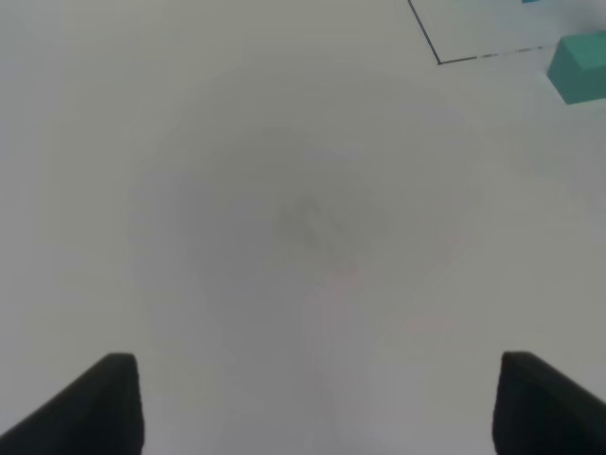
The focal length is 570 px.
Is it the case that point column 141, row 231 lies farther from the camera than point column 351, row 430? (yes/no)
Yes.

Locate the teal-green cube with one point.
column 577, row 67

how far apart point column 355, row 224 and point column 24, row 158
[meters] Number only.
0.278

